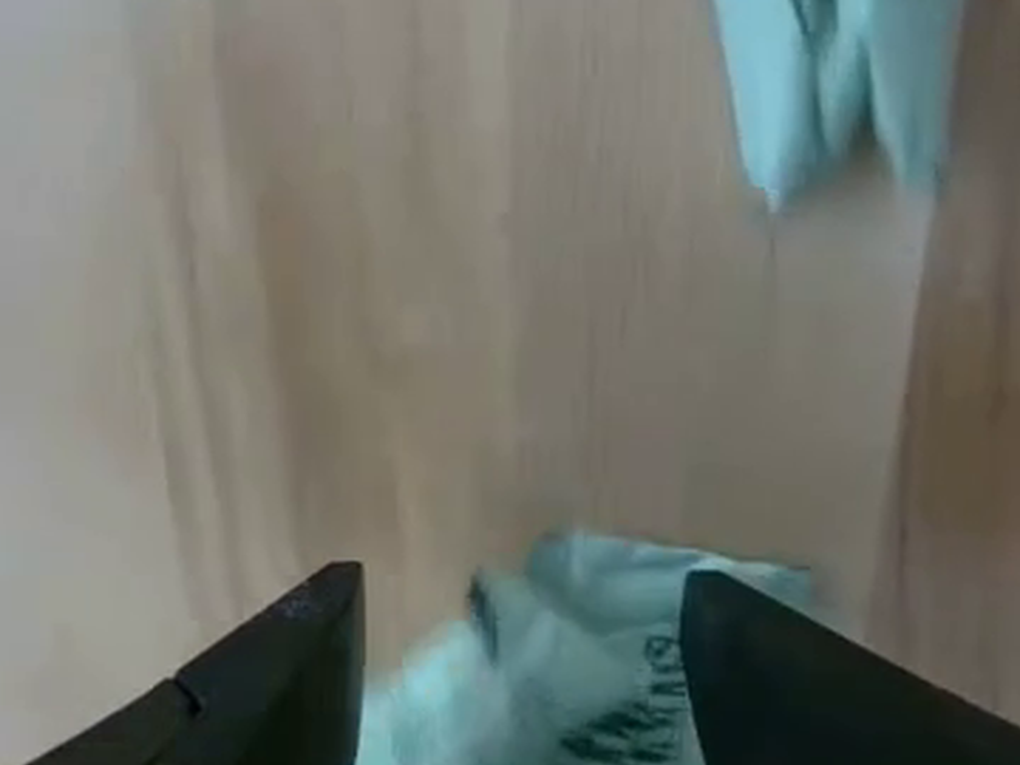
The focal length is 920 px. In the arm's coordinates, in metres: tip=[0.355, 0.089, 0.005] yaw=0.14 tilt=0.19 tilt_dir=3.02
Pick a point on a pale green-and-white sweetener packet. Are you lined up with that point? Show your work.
Pale green-and-white sweetener packet: pixel (576, 721)
Where the gripper would land: (539, 617)
Offset right in the image ≈ 0.005 m
Offset up in the image ≈ -0.012 m
Image right, in the arm's axes = (cos(yaw), sin(yaw)) = (cos(0.14), sin(0.14)) = (0.990, 0.140)
Image up, in the arm's axes = (-sin(yaw), cos(yaw)) = (-0.140, 0.990)
Move = offset right * image right + offset up * image up = 0.005 * (0.990, 0.140) + (-0.012) * (-0.140, 0.990) = (0.007, -0.011) m
Target = tip + move = (0.355, 0.089) + (0.007, -0.011) = (0.362, 0.078) m
Distance to move = sqrt(0.007^2 + (-0.011)^2) = 0.013 m
Lined up (within 0.02 m)? 0.013 < 0.02, so yes
